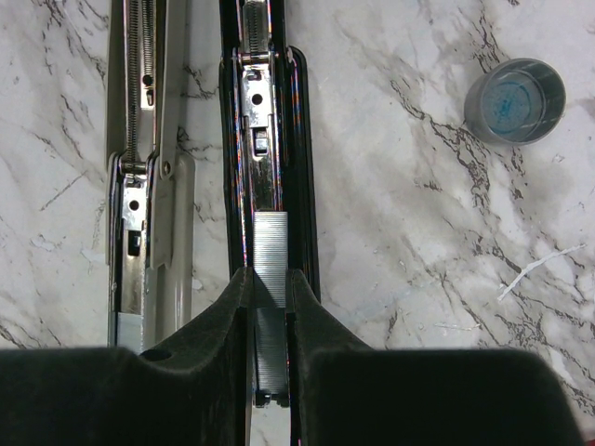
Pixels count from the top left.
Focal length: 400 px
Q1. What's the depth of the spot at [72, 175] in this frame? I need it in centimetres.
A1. About 18.8cm from the camera.

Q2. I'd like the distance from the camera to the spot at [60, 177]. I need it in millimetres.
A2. Approximately 189mm.

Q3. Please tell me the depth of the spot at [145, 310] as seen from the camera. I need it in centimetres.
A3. Its depth is about 16.6cm.

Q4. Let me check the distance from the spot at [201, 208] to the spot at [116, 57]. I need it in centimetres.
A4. Estimated: 7.1cm.

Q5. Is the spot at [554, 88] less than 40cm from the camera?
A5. Yep

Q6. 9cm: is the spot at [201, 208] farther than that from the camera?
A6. Yep

